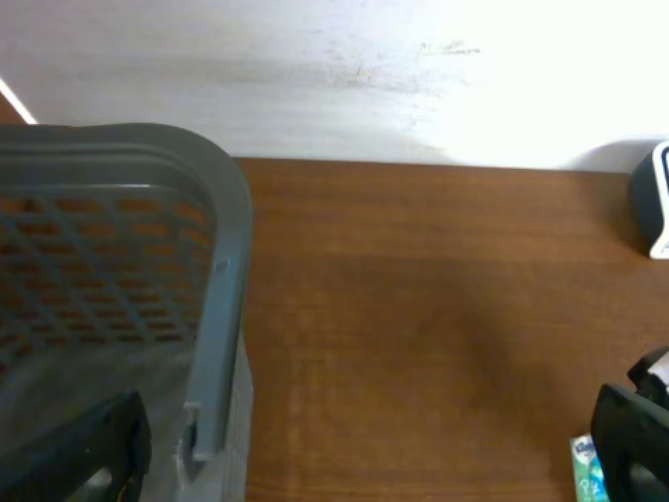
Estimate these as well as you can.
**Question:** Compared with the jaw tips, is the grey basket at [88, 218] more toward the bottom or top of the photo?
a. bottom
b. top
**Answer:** b.

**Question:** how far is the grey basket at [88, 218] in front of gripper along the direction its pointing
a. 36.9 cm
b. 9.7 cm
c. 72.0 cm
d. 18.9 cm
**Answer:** d.

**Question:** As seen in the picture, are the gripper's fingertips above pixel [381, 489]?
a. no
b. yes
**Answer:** b.

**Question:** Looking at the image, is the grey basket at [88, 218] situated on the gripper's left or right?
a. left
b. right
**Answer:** a.

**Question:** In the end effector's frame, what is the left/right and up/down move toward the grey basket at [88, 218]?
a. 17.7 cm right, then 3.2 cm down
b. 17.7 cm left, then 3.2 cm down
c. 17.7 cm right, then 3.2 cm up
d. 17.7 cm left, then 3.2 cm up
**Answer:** b.

